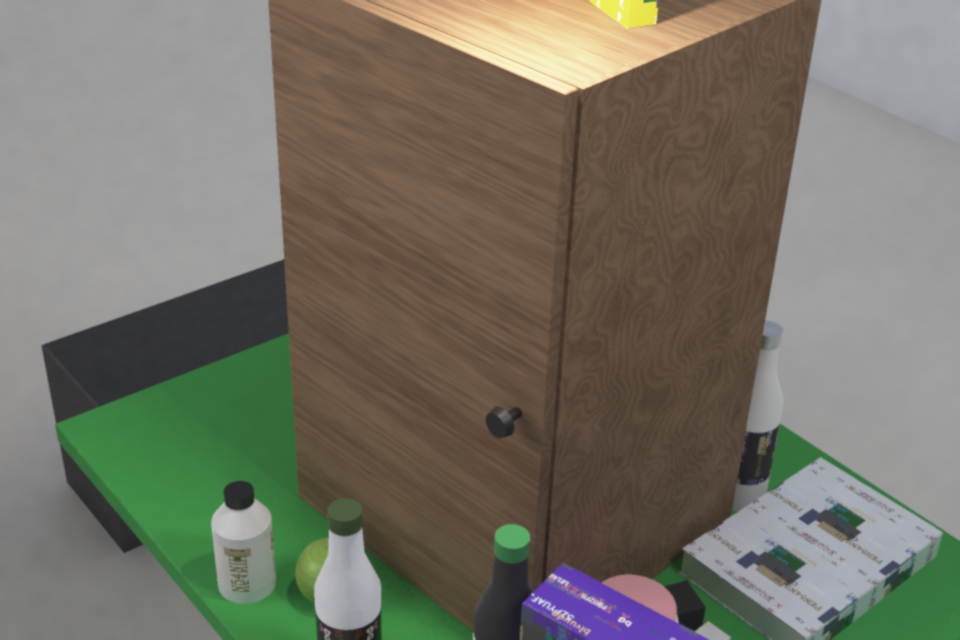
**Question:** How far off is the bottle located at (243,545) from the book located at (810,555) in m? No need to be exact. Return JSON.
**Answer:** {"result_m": 0.6}

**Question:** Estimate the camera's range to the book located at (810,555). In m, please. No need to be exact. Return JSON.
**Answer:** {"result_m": 1.4}

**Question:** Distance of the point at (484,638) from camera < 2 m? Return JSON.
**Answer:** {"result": true}

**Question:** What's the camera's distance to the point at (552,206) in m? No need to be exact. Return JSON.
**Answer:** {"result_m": 1.0}

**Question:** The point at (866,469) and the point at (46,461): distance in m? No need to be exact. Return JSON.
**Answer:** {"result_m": 1.8}

